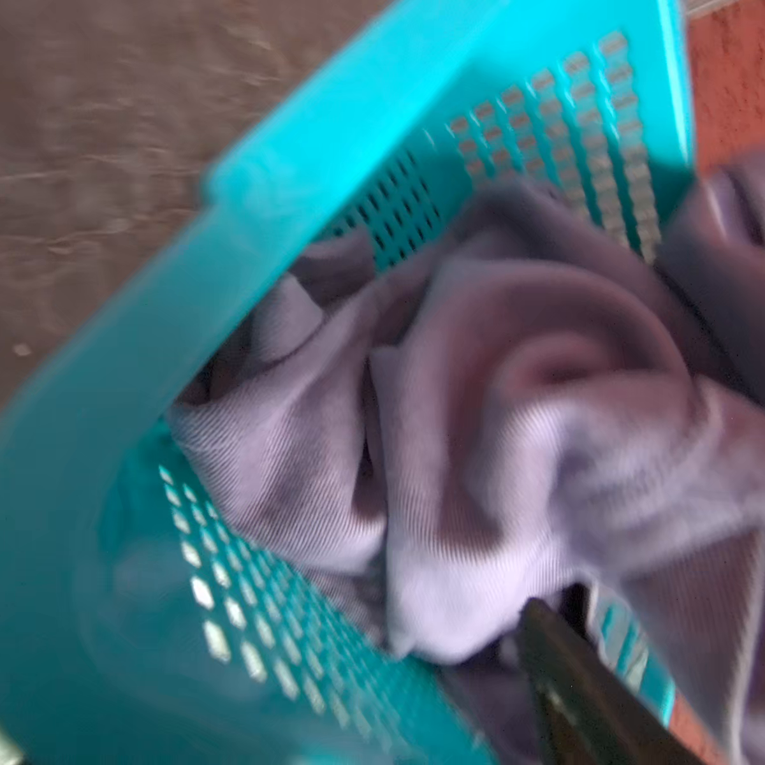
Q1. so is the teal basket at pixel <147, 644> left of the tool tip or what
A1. yes

